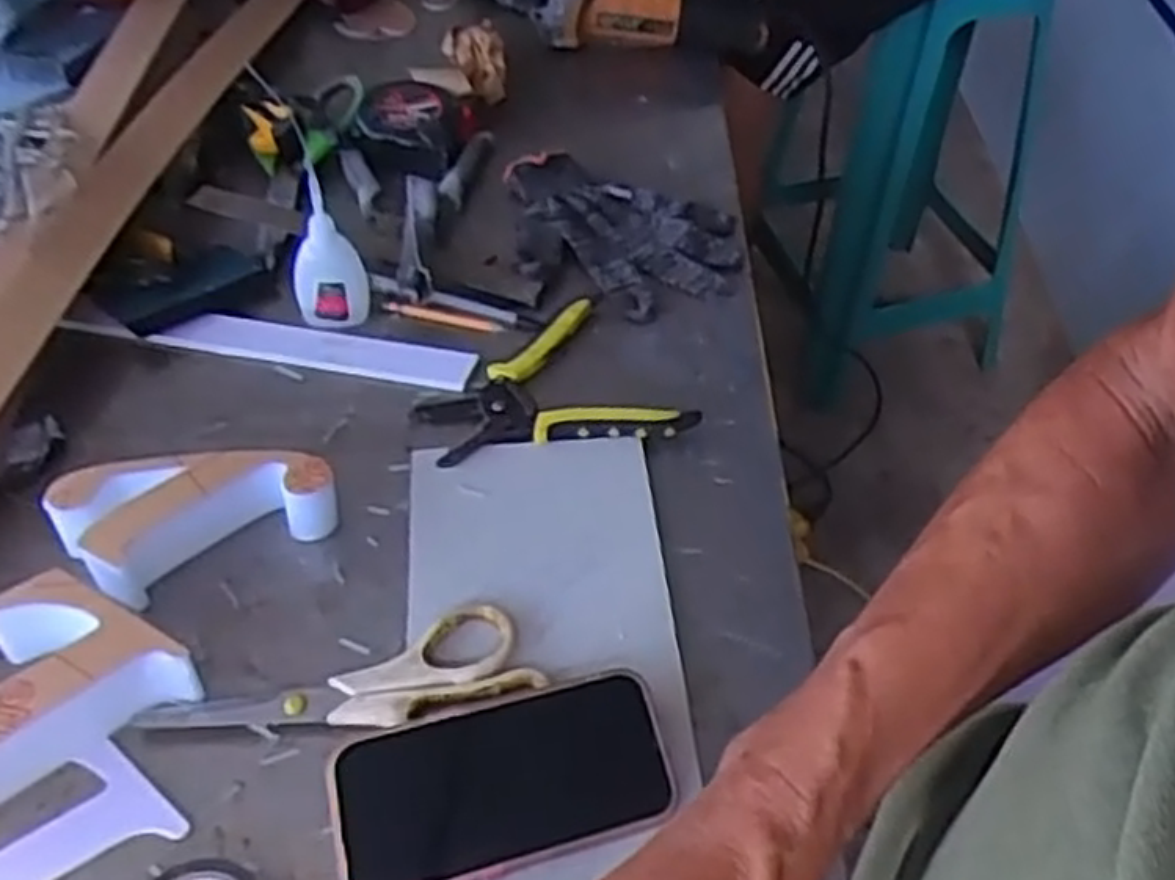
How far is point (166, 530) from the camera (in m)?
0.56
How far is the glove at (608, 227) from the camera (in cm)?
81.1
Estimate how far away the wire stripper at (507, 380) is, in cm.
68.4
